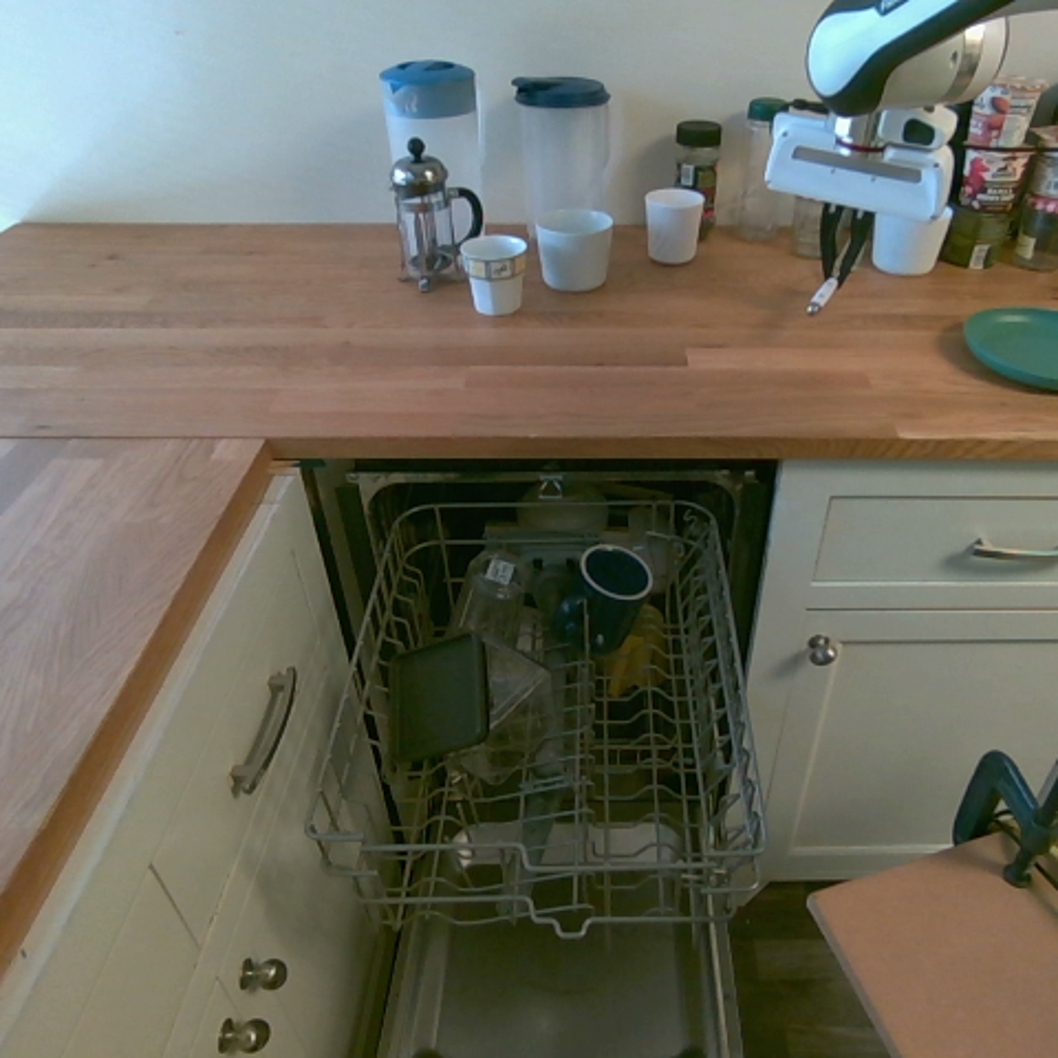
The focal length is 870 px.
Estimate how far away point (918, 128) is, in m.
0.87
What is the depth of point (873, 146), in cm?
90.8
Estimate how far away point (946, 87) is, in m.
0.78
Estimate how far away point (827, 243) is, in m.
1.01
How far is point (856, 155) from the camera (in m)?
0.93
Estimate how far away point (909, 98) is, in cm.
77.5
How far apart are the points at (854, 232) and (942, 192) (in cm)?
10.5
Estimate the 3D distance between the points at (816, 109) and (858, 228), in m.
0.13
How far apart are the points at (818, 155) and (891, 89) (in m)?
0.20
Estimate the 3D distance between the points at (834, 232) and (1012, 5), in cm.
37.0
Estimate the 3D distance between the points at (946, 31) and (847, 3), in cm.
11.0
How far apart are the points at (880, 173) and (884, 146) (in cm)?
2.6
